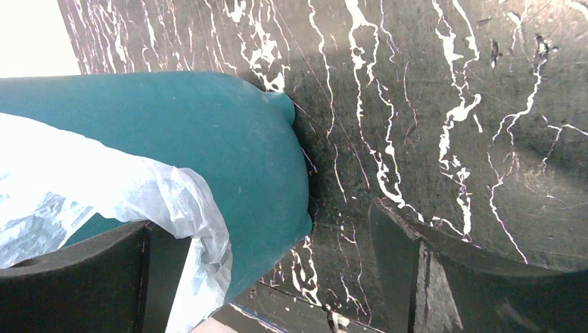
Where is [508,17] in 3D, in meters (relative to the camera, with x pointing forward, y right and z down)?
(0.171, 0.114, -0.079)

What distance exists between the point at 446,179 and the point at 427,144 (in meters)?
0.027

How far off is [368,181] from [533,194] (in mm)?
111

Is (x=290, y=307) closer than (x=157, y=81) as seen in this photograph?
No

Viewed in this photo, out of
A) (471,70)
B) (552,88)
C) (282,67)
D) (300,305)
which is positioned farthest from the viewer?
(300,305)

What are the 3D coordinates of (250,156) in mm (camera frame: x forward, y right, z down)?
(234, -30, -7)

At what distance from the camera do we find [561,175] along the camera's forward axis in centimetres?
17.5

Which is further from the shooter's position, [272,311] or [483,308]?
[272,311]

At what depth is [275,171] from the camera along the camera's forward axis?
9.73 inches

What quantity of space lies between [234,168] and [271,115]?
67 mm

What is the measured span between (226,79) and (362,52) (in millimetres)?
113

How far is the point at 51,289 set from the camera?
0.063 m

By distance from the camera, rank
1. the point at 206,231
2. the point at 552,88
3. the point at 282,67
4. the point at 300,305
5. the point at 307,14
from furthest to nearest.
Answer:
the point at 300,305
the point at 282,67
the point at 307,14
the point at 552,88
the point at 206,231

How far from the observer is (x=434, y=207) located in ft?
0.761

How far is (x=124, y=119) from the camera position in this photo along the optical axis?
0.187 meters

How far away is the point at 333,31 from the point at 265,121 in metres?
0.086

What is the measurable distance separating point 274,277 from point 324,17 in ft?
0.988

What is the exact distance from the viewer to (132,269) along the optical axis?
0.308 ft

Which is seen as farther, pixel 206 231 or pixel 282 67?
pixel 282 67

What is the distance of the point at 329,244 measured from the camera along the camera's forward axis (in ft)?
1.053

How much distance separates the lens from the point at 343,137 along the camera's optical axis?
270 mm

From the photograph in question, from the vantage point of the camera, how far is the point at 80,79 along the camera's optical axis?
201mm

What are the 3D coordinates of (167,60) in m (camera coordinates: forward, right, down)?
(0.435, -0.167, -0.141)
